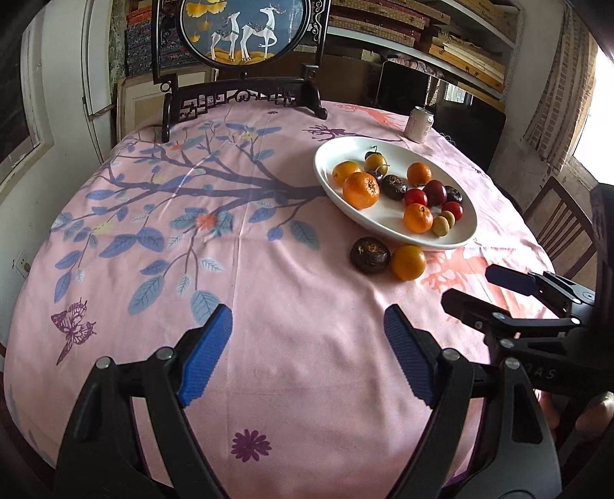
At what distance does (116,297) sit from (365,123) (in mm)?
625

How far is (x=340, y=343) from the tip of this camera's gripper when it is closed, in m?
0.071

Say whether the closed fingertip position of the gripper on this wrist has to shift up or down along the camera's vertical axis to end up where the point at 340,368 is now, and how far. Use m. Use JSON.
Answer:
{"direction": "down", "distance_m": 0.061}

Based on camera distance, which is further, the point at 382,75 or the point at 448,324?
the point at 382,75

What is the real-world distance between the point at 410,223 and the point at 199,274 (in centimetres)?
23.4

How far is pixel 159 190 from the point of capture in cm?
27.4

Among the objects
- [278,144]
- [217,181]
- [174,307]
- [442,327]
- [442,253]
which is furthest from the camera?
[278,144]

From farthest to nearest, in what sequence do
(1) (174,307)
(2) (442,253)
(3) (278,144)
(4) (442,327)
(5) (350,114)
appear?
(5) (350,114)
(3) (278,144)
(2) (442,253)
(4) (442,327)
(1) (174,307)

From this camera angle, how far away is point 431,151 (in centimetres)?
48.1

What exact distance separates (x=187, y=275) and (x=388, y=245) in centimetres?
21.2

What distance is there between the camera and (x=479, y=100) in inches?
37.31

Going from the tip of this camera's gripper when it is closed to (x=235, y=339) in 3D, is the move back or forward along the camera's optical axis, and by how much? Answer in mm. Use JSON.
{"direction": "forward", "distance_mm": 35}

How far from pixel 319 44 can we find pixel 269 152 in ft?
1.188

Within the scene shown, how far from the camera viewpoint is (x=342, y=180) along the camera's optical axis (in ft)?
0.956

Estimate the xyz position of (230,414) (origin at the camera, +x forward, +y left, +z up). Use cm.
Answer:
(12.6, 5.3, -11.8)

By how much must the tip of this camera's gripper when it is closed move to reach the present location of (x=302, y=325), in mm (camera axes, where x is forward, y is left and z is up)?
(53, 4, -32)

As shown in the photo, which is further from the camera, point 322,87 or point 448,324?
point 322,87

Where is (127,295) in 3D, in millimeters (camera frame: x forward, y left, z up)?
(169, 166, -49)

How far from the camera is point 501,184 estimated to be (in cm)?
119.7

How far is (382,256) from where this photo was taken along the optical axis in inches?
8.73

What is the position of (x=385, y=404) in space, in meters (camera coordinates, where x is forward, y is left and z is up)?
(0.142, -0.060, -0.123)

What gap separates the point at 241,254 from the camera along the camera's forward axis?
0.727 ft

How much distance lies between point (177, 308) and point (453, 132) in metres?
1.547

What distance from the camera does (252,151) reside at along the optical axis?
360 millimetres

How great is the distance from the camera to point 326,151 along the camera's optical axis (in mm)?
328

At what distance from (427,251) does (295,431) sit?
23.7 cm

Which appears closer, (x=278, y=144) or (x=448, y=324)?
(x=448, y=324)
